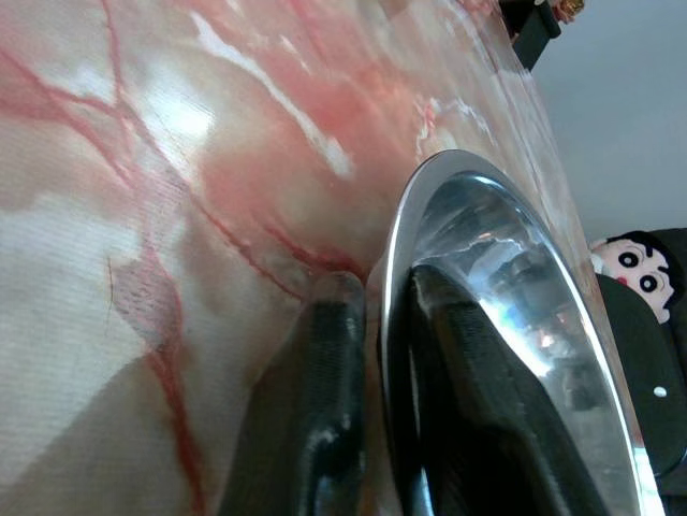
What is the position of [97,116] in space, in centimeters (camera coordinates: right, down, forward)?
(-5.7, -3.3, 9.9)

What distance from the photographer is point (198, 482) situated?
87 millimetres

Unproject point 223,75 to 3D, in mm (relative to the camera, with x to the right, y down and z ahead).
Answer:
(-39, -58, 135)

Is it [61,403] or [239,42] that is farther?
[239,42]

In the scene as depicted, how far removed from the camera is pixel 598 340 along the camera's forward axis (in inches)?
8.11

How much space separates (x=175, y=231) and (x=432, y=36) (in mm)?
285

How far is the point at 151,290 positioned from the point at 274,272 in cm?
3.6

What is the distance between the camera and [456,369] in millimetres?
64

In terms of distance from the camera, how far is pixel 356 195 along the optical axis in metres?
0.17

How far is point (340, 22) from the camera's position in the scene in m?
0.21

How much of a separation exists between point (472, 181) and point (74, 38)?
12.8 centimetres

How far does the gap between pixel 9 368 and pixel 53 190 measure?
35mm

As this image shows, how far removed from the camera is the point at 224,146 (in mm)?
125

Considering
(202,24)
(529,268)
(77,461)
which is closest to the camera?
(77,461)

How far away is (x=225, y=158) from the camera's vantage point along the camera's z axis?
0.12 m

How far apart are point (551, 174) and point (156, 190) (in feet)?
1.81

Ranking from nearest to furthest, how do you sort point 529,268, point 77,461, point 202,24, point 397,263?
point 77,461, point 397,263, point 202,24, point 529,268

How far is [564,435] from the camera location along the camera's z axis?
0.200 feet

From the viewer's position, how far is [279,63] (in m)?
0.16

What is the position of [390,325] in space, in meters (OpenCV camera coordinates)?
(0.008, 0.013, 0.086)

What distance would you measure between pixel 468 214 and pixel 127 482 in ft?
0.47

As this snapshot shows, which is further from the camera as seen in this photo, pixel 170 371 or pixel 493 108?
pixel 493 108

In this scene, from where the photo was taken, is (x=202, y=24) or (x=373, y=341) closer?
(x=373, y=341)
